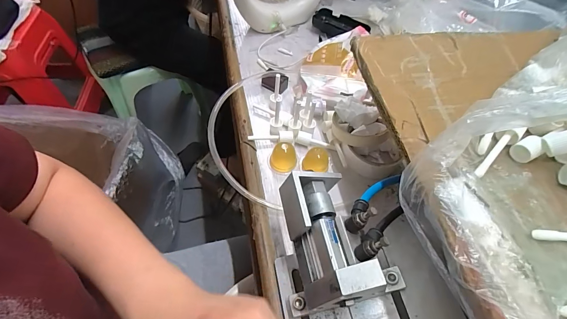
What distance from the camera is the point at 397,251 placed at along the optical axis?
12.24 inches

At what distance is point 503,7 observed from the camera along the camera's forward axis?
524mm

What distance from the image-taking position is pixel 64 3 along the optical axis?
1093mm

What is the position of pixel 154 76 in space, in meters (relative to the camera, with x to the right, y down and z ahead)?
(-0.401, -0.258, 0.948)

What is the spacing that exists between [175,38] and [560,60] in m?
0.90

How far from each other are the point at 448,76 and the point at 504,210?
6.55 inches

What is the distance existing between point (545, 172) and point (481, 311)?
0.15 metres

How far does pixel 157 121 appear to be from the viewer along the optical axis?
4.724 ft

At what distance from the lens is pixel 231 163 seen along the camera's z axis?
1105mm

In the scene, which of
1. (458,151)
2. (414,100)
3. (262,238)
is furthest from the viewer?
(262,238)

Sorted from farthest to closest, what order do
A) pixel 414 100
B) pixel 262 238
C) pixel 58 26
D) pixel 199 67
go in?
pixel 58 26, pixel 199 67, pixel 262 238, pixel 414 100

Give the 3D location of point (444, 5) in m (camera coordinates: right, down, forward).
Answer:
(0.287, -0.275, 0.546)

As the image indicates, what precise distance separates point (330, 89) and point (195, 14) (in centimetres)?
64.2

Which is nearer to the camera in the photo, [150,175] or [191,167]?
[150,175]

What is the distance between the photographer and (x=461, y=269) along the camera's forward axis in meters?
0.20

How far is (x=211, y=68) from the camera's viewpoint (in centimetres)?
92.9

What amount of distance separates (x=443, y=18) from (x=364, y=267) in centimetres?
50.3

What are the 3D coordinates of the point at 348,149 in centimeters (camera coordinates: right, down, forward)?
(8.9, -1.4, 42.2)

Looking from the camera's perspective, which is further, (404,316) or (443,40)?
(443,40)

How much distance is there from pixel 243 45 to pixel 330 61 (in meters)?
0.18

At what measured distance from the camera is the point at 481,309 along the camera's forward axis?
0.19 meters

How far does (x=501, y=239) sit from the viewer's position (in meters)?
0.21
